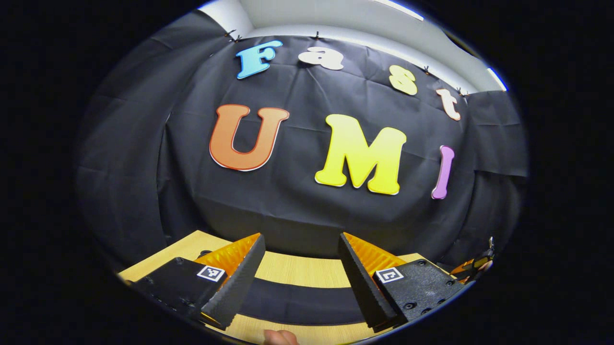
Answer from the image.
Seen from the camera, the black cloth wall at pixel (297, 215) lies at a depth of 52 cm.
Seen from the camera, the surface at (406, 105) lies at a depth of 51 cm.
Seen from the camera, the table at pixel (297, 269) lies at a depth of 45 cm.
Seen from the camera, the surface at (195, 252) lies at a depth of 37 cm.
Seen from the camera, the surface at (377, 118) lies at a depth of 52 cm.
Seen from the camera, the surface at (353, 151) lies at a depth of 52 cm.
